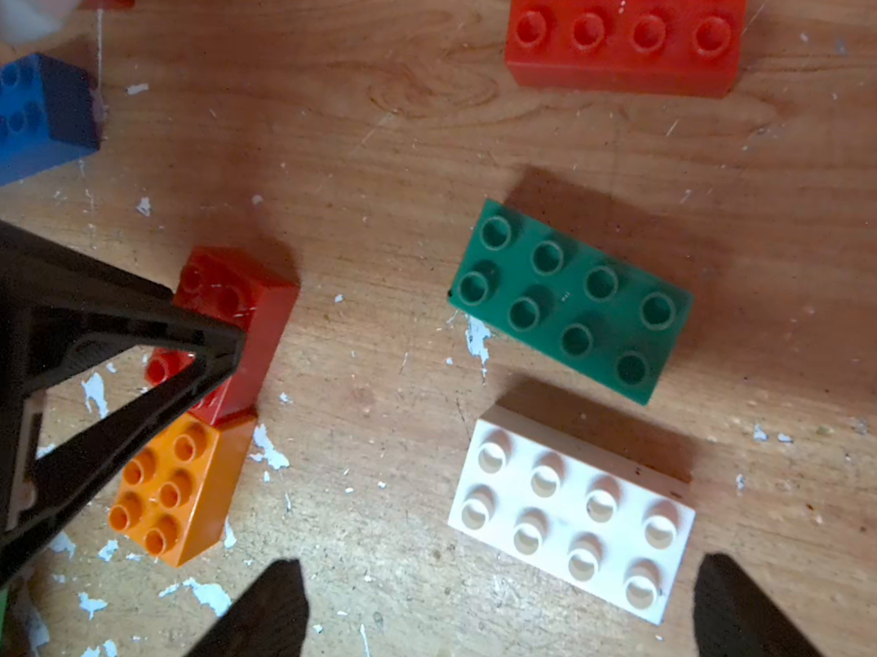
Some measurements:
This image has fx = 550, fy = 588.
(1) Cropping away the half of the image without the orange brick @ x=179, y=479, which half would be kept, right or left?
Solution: left
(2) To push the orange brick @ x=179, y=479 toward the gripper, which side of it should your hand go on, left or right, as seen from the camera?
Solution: left
